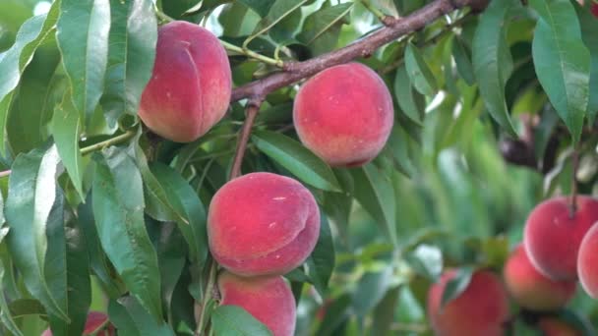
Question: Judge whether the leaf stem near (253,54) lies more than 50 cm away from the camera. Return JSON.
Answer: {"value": true}

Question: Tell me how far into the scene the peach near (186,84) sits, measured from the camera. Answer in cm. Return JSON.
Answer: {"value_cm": 92.3}

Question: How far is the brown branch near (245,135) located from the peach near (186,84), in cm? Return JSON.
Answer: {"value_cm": 7.2}

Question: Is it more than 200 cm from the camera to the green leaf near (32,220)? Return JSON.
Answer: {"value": false}

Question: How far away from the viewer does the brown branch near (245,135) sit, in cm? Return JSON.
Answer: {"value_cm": 97.9}

